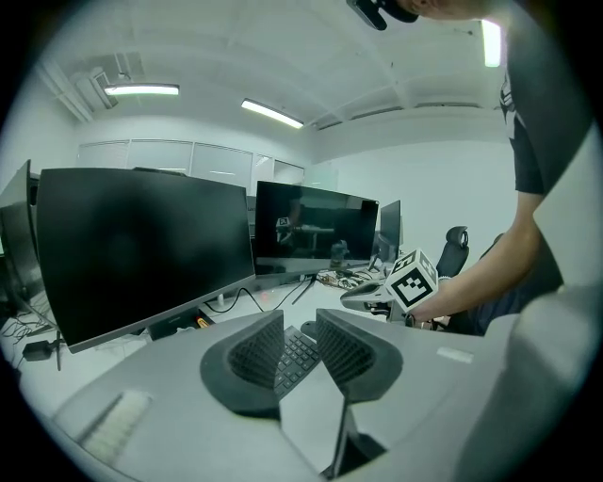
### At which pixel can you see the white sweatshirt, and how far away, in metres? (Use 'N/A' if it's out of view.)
N/A

### Locate the keyboard and estimate the distance from the camera (metres). (Use 'N/A' if it's out of view.)
<297, 359>, 0.29 m

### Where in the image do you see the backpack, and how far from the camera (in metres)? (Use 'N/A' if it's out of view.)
N/A

